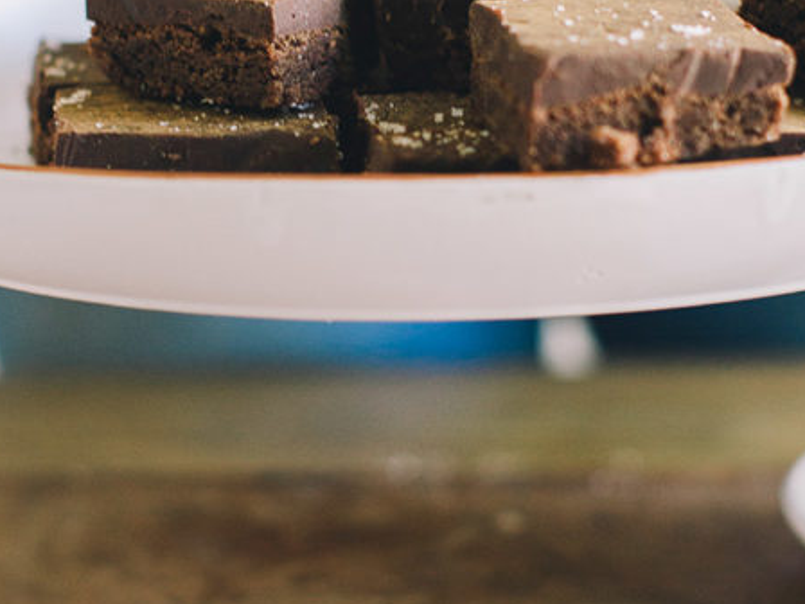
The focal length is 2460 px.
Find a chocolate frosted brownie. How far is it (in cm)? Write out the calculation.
Location: (622, 76)
Edge pixels: (475, 72), (789, 81)
Apparent size = √((789 − 475)² + (81 − 72)²) = 314 px
True size ≈ 6.3 cm
Depth = focal length × true size ÷ apparent size = 2460 × 6.3 ÷ 314 = 49.4 cm
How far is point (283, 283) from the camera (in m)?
0.475
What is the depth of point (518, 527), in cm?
60.1
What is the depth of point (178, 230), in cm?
46.9
